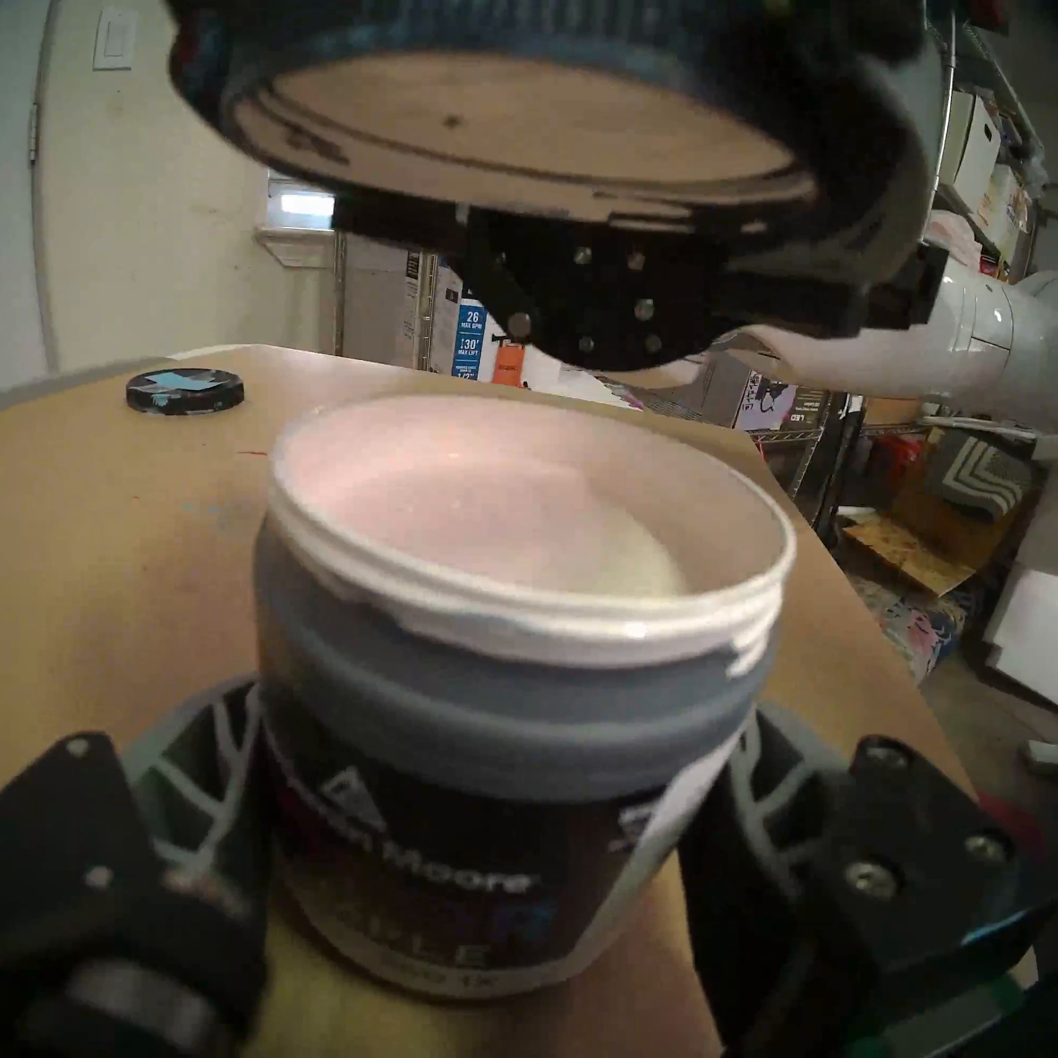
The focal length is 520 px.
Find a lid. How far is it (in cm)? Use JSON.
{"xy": [174, 391], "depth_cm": 29.2}
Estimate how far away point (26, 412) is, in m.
0.258
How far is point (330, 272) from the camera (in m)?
1.007
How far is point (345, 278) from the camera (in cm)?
99.3
